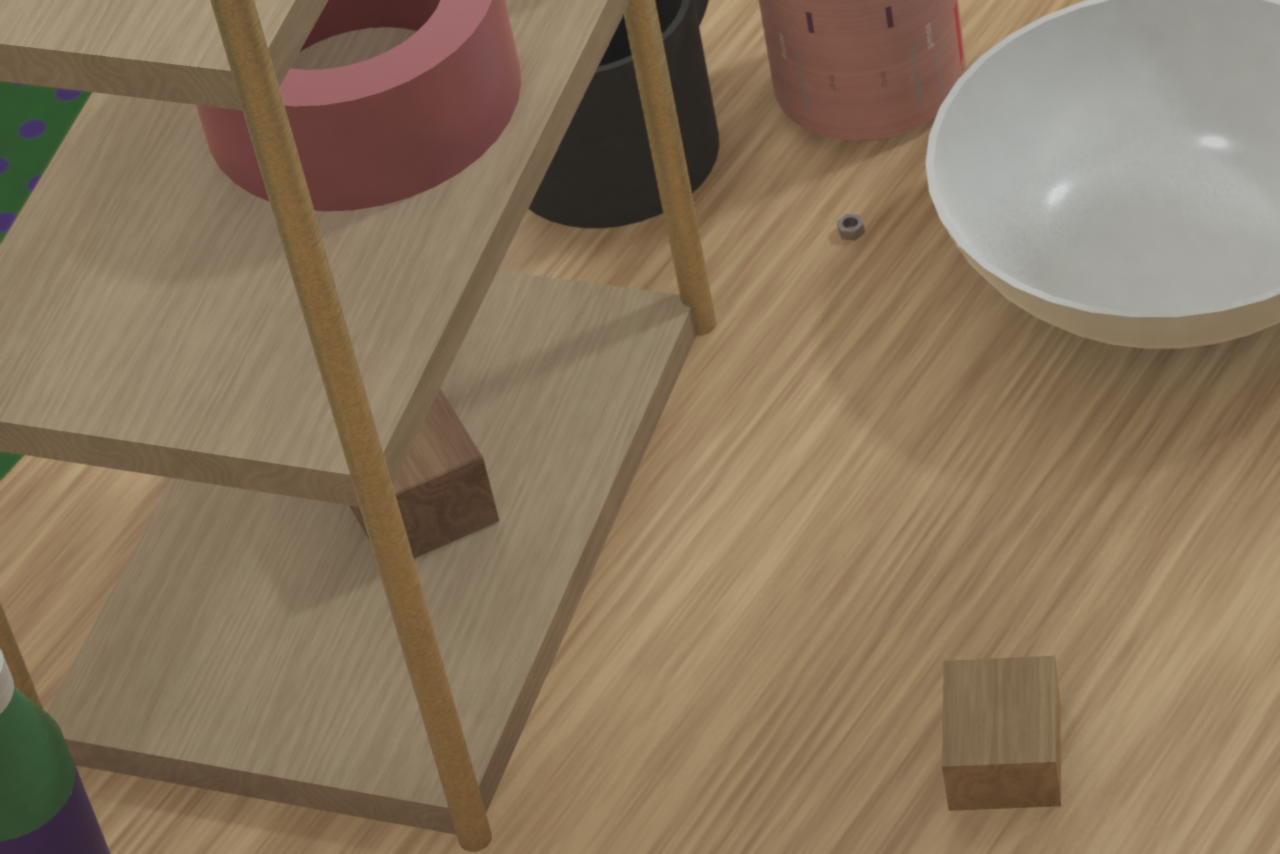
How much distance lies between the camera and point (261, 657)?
145.7 cm

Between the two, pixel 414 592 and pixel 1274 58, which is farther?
pixel 1274 58

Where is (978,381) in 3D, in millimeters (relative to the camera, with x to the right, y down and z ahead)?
(128, -17, 1519)

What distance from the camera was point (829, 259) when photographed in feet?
5.174

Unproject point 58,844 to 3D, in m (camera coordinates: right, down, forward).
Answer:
(-0.192, 0.138, 1.330)

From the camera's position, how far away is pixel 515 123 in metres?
1.377

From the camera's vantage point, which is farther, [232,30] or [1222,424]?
[1222,424]

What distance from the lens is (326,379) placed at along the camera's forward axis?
4.042 feet

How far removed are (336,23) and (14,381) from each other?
18.7 centimetres

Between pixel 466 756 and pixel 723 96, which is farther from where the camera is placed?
pixel 723 96

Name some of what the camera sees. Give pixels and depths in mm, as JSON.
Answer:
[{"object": "nut", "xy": [850, 222], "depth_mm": 1586}, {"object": "block", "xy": [1001, 733], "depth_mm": 1370}]

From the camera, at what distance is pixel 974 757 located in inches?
53.72

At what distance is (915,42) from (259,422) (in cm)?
39.9

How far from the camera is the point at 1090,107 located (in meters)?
1.582

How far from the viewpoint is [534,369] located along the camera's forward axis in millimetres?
1538

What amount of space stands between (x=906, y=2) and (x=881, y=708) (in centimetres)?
30.5

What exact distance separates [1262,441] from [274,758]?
0.379 metres

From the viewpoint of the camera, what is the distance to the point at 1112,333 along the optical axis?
1.468 meters
